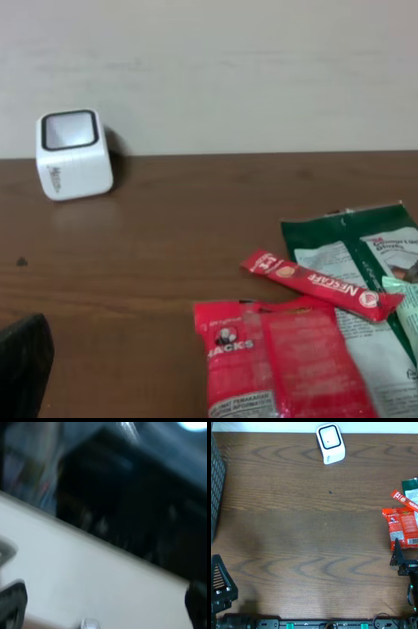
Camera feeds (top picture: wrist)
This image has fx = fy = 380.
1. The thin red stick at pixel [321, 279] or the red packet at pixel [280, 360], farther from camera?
The thin red stick
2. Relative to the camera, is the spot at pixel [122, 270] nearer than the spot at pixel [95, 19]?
Yes
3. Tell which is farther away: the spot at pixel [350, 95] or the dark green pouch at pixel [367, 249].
The spot at pixel [350, 95]
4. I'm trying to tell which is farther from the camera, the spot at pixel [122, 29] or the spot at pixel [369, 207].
The spot at pixel [122, 29]
